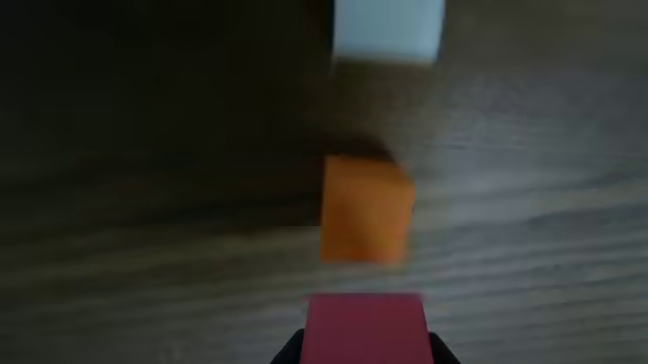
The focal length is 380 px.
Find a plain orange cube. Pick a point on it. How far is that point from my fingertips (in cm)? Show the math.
Where the fingertips would meet: at (369, 354), depth ≈ 9.6 cm
Plain orange cube: at (368, 202), depth ≈ 10.8 cm
Forward = object depth − fingertip depth = 10.8 − 9.6 = 1.2 cm
Right of the fingertips ≈ 0.0 cm
Down from the fingertips ≈ -3.9 cm
Total distance = √(forward² + right² + down²) = √(1.2² + 0.0² + (-3.9)²) = 4.1 cm
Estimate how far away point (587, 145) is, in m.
0.136
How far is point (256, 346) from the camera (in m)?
0.154
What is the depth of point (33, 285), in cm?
13.4
